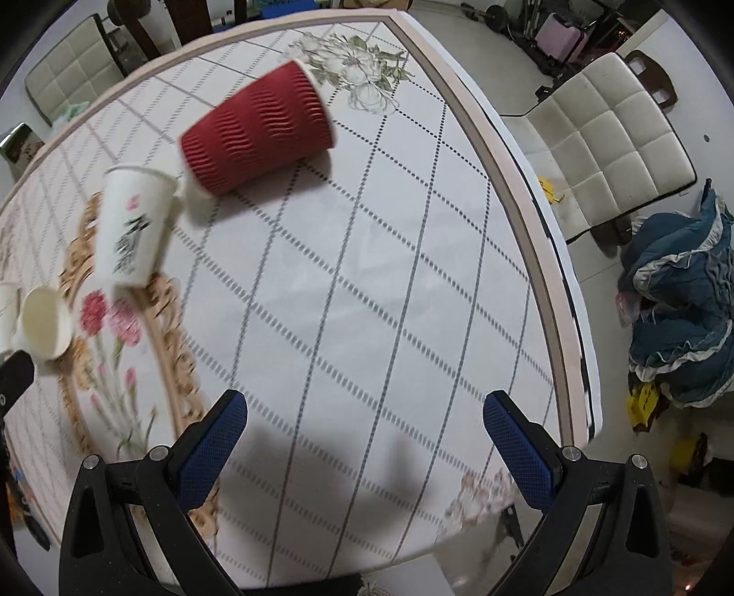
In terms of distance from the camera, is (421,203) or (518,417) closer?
(518,417)

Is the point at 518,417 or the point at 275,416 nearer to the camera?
the point at 518,417

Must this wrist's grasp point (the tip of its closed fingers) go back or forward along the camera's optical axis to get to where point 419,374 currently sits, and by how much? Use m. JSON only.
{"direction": "forward", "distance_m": 0.088}

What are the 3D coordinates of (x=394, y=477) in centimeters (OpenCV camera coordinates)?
(2.5, 13.9, 20.8)

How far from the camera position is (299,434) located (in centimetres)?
20.2

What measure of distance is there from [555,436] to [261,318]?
0.311 metres

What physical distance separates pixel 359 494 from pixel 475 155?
0.338 m

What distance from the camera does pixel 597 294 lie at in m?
1.111

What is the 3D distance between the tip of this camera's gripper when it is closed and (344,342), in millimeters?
85

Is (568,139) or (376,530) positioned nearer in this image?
(376,530)

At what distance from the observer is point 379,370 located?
0.700 feet

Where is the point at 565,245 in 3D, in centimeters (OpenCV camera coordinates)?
(22.1, -7.2, 24.9)

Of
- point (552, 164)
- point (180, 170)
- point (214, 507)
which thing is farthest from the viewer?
point (552, 164)

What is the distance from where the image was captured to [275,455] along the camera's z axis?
19.7 centimetres

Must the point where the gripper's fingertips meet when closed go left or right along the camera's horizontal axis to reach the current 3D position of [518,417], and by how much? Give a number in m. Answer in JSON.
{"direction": "right", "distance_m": 0.054}

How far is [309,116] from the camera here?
0.507ft

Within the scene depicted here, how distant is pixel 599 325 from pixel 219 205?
1.627 m

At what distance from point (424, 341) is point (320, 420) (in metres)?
0.101

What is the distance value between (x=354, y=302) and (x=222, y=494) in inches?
8.13

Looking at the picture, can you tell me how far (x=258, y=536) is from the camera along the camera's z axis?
18.6 cm

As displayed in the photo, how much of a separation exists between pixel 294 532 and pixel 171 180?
1.040 feet

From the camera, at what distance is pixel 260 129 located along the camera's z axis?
5.97 inches

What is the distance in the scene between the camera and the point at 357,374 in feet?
0.693

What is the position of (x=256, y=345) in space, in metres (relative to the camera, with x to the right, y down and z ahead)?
(-0.082, 0.026, 0.203)

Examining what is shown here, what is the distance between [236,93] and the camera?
0.143 metres

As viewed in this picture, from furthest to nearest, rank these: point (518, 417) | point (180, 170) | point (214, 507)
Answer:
point (180, 170) → point (214, 507) → point (518, 417)

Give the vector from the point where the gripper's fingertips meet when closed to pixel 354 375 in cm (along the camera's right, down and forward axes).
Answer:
(-0.9, 1.2, 8.2)
